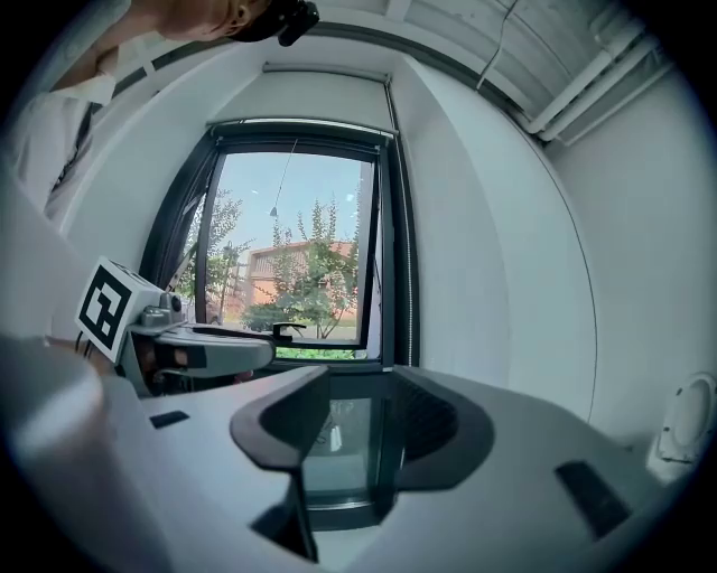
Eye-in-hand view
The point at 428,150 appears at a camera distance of 14.2 inches.
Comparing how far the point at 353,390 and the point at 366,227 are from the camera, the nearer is the point at 353,390.
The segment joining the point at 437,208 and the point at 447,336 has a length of 10.8 inches.
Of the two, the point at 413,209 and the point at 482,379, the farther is the point at 413,209.
